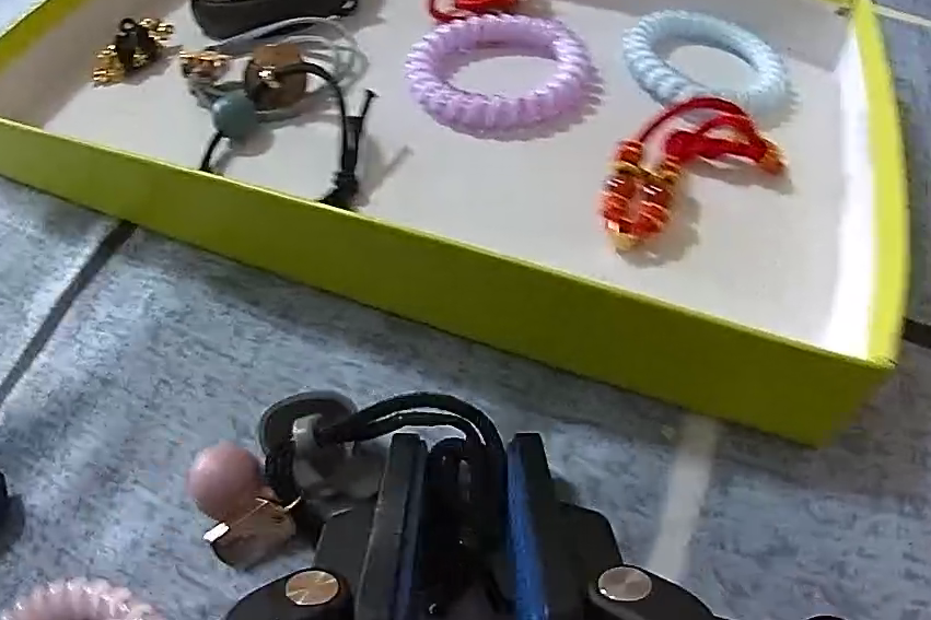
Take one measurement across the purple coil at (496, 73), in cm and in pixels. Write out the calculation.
Real span ≈ 5.4 cm
Edge pixels: (405, 81), (593, 65)
Span in the image = √((593 − 405)² + (81 − 65)²) = 189 px
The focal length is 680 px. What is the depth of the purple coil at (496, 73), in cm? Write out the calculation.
Distance from the camera = focal length × real span / span in the image = 680 × 5.4 / 189 = 19.4 cm
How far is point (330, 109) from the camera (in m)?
0.19
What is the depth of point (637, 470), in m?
0.12
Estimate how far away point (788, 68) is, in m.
0.19
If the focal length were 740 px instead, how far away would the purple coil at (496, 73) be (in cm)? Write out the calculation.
Distance from the camera = focal length × real span / span in the image = 740 × 5.4 / 189 = 21.1 cm
